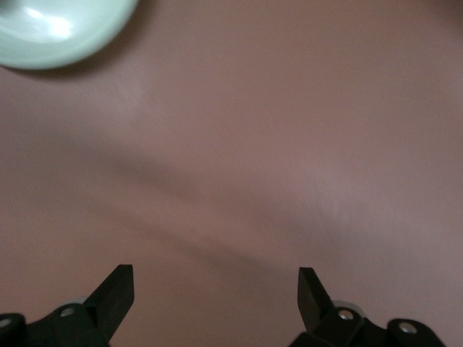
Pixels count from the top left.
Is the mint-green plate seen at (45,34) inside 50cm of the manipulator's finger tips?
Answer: Yes.
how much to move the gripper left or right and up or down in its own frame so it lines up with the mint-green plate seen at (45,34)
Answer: 15.9cm left / 18.2cm up.
